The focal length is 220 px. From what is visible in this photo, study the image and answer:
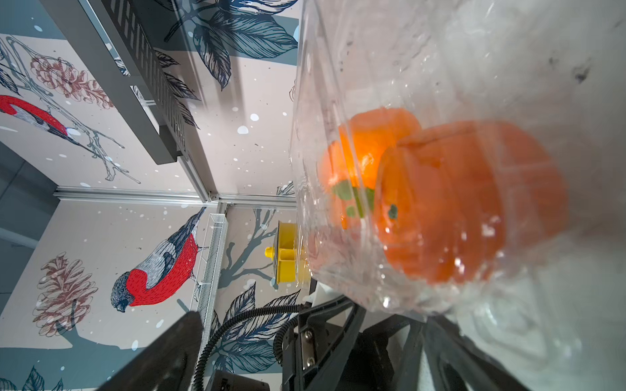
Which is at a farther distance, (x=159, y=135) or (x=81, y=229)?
(x=81, y=229)

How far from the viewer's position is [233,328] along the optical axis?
2.436 ft

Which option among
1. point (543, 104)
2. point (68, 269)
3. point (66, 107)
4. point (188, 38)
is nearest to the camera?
point (543, 104)

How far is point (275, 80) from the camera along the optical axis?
0.512 m

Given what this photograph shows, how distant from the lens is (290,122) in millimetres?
615

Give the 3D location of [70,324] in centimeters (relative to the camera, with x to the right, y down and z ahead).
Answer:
(-74.1, 36.8, 68.4)

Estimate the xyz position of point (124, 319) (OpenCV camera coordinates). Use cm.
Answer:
(-59.8, 36.7, 71.1)

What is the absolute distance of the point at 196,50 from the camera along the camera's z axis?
0.456m

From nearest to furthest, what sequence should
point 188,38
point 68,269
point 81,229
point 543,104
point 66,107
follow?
point 543,104 < point 188,38 < point 66,107 < point 68,269 < point 81,229

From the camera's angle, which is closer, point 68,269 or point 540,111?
point 540,111

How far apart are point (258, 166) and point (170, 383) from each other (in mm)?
727

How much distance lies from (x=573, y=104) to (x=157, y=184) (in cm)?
100.8

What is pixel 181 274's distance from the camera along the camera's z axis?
2.584ft

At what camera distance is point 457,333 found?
0.259 ft

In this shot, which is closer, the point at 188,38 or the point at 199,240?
the point at 188,38

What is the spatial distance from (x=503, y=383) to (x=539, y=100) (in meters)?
0.115

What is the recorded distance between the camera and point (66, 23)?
25.4 cm

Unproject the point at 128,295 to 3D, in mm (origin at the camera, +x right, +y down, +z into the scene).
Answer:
(-610, 308, 738)

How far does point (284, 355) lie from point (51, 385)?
0.890 metres

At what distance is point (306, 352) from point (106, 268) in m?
0.917

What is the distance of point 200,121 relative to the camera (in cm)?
61.0

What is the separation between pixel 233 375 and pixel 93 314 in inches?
31.40

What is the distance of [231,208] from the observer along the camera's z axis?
922 mm
